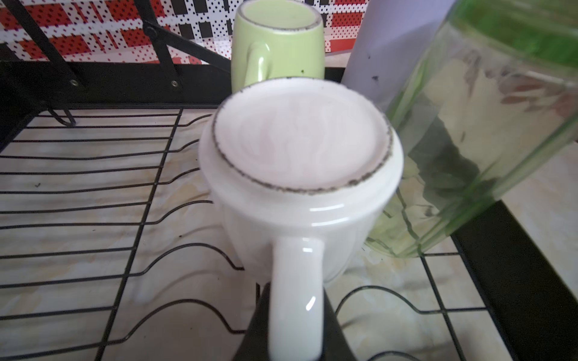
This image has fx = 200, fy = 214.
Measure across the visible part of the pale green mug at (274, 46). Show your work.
Physical span ≈ 6.2 cm
Opposite edges: (232, 46), (324, 46)
Span in the image = 324 − 232 = 92 px
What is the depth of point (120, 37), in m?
0.30
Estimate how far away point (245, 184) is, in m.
0.06
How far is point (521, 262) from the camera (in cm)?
12.7
